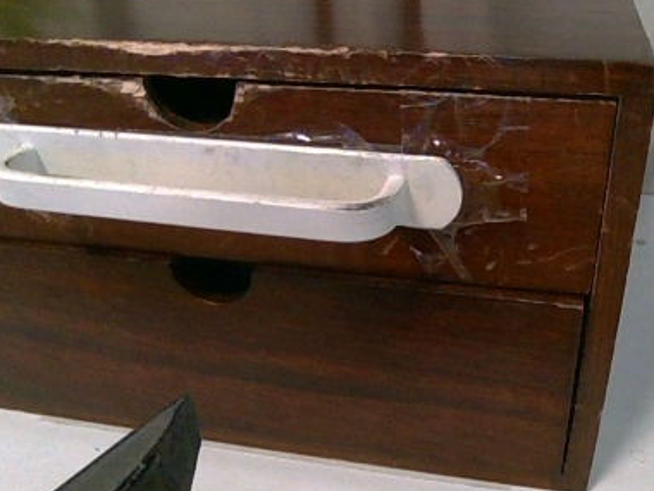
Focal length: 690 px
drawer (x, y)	(548, 198)
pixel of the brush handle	no brush handle visible
